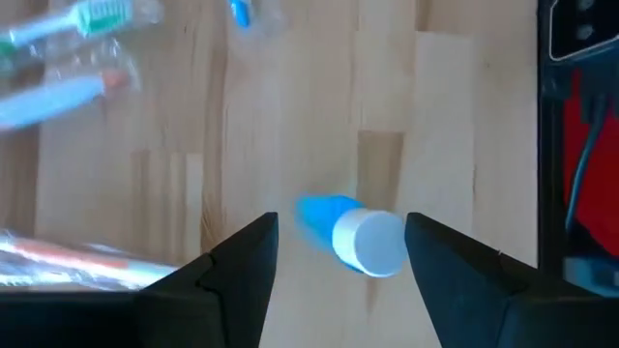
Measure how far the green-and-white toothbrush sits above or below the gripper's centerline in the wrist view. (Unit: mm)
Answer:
79 up
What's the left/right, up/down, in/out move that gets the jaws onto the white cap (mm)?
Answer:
10 right, then 1 up, then 1 back
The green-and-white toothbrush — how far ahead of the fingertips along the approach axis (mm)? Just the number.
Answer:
89
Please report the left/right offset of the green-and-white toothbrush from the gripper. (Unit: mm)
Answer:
127 left
